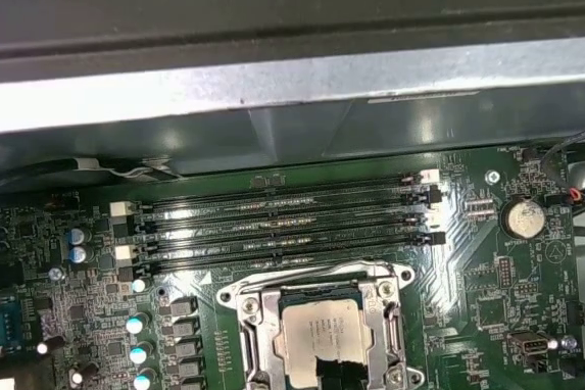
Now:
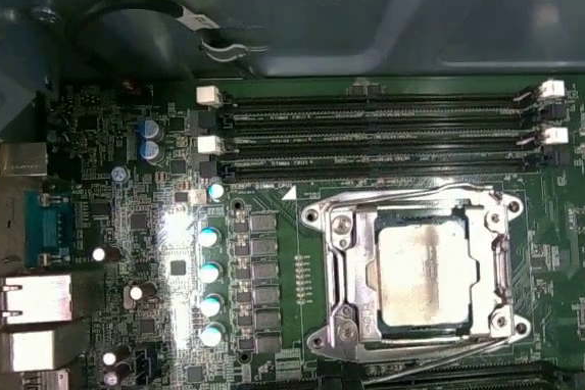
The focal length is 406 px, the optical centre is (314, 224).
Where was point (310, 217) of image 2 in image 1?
[224, 299]
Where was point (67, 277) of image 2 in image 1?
[12, 379]
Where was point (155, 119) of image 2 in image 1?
[82, 223]
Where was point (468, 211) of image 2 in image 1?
[361, 286]
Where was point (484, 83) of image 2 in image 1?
[375, 166]
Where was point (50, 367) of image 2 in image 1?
out of view
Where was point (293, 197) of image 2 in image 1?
[209, 281]
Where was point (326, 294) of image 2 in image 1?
[242, 363]
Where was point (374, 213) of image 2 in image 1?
[277, 294]
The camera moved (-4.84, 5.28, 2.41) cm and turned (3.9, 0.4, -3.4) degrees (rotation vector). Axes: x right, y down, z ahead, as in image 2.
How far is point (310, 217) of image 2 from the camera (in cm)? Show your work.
Same point in image 1: (224, 299)
Lens distortion: small
With the camera's turn undone = (224, 299) rotated by (-3.9, -0.4, 3.4) degrees = (214, 322)
Disparity in y = 322 - 217 = 105 px
Pixels from centre = 322 - 224 = 98 px
Depth = (focal length · move down - pixels from centre · move ahead) / disparity = (406 · 5.28 - 98 · 2.41) / 105 = (2143.68 - 236.18) / 105 = 1907.5 / 105 = 18.2 cm
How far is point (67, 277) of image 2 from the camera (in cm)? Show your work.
Same point in image 1: (12, 379)
Lens distortion: small
With the camera's turn undone = (12, 379) rotated by (-3.9, -0.4, 3.4) degrees = (-11, 393)
Disparity in y = 393 - 277 = 116 px
Pixels from centre = 393 - 224 = 169 px
Depth = (focal length · move down - pixels from centre · move ahead) / disparity = (406 · 5.28 - 169 · 2.41) / 116 = (2143.68 - 407.29) / 116 = 1736.39 / 116 = 15.0 cm
